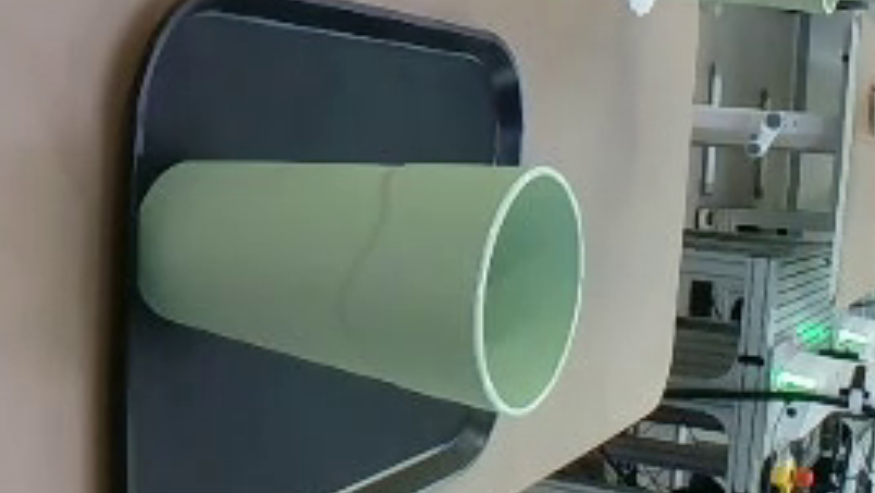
<question>To reach the tray seen at <249, 452> in this image, which way should the cup seen at <416, 279> go vertically?</question>
<answer>down</answer>
<question>Is the cup seen at <416, 279> narrower than 0.095 m or not? Reply YES or NO.</question>
<answer>YES</answer>
<question>Which way across the photo must the cup seen at <416, 279> be dragged so that it reaches the tray seen at <249, 452>? Answer right or left.</question>
<answer>left</answer>
